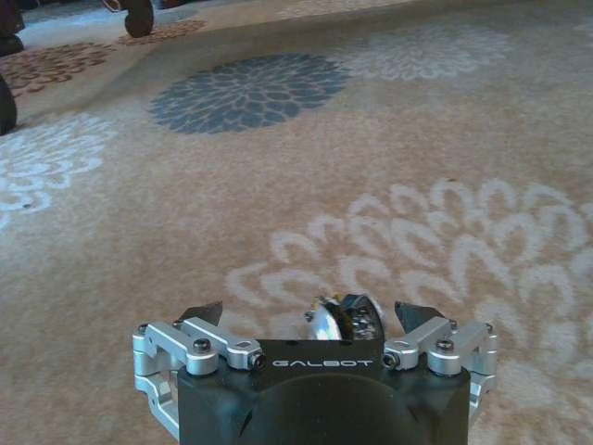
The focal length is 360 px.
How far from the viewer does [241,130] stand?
1.806 feet

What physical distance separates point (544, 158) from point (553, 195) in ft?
0.211

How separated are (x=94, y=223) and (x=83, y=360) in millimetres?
188

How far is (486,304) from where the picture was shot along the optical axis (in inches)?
10.51

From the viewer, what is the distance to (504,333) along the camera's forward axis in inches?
9.78

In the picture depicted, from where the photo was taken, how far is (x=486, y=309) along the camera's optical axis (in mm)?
264

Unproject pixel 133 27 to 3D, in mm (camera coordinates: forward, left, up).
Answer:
(1196, 525, 659)

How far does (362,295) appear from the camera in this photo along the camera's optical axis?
0.229 metres

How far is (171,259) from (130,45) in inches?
41.42

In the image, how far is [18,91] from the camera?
2.982 ft

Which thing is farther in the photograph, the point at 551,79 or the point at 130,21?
the point at 130,21

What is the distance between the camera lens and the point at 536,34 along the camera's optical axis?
26.50 inches

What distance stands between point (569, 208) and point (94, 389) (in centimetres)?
42.5

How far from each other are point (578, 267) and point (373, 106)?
0.356m

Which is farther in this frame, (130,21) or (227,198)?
(130,21)

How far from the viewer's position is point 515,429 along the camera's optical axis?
20.4cm

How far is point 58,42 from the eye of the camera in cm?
133.8

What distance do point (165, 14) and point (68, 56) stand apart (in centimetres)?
50.6

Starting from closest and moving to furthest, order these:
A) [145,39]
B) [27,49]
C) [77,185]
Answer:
[77,185], [145,39], [27,49]

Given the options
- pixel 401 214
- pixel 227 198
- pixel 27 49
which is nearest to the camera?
pixel 401 214

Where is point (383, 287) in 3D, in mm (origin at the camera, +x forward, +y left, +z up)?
(293, -74, -50)

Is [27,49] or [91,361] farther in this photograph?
[27,49]

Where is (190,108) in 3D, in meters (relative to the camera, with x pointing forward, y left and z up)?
(0.648, 0.181, 0.209)
